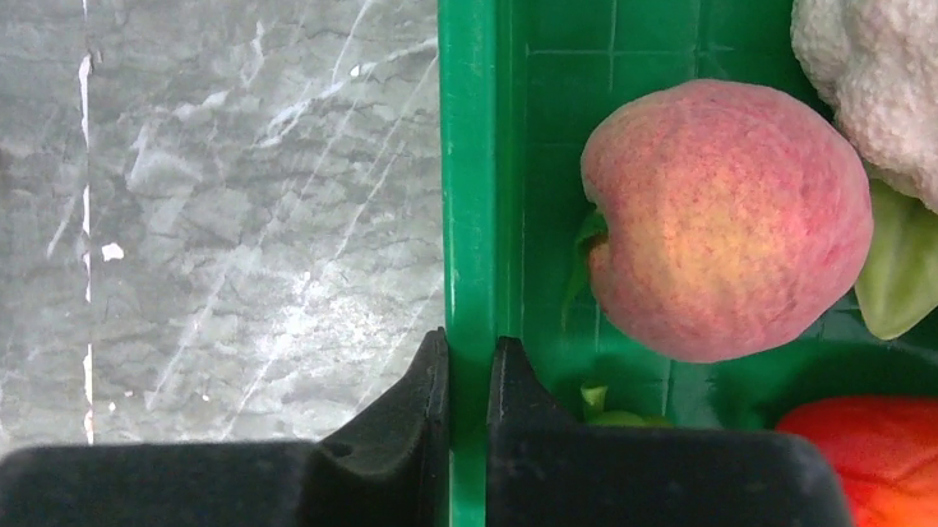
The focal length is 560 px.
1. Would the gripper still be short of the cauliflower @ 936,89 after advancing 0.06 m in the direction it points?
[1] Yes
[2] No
2
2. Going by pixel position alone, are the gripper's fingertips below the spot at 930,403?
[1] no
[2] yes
1
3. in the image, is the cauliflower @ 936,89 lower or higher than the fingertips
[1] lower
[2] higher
2
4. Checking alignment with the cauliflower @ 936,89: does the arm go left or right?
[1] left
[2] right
2
